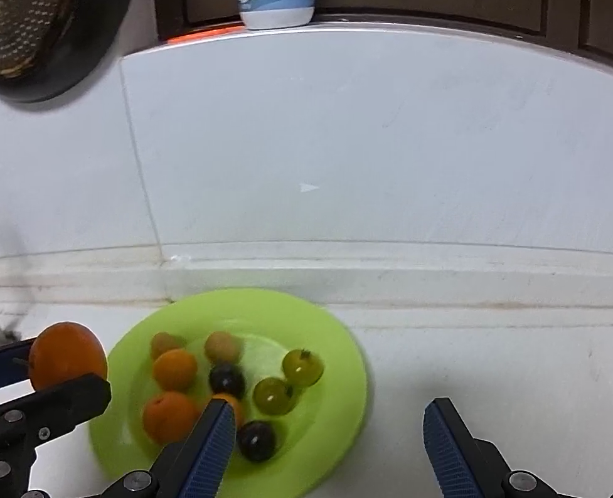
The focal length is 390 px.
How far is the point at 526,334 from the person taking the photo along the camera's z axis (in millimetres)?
314

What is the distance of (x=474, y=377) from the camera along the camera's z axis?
0.278 metres

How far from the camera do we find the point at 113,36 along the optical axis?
0.248 meters

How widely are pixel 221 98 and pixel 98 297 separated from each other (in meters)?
0.257

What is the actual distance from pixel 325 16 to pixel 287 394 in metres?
0.309

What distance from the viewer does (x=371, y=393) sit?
27.6 centimetres

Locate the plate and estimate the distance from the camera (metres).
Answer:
(343, 372), 0.273 metres

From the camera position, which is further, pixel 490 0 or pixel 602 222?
pixel 602 222

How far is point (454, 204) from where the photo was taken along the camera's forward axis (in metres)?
0.314

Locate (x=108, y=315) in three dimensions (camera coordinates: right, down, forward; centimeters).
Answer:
(-21.2, 6.5, 37.2)

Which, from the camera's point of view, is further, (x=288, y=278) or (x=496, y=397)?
(x=288, y=278)

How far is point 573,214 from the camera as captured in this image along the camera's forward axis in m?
0.301

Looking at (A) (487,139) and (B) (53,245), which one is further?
(B) (53,245)

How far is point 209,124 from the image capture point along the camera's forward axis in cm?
29.5

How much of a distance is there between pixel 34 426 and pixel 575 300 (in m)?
0.443

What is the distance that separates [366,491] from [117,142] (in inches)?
13.27

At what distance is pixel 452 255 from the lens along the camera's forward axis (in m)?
0.339

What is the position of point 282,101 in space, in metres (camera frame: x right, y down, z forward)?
(-0.019, -0.114, 0.282)
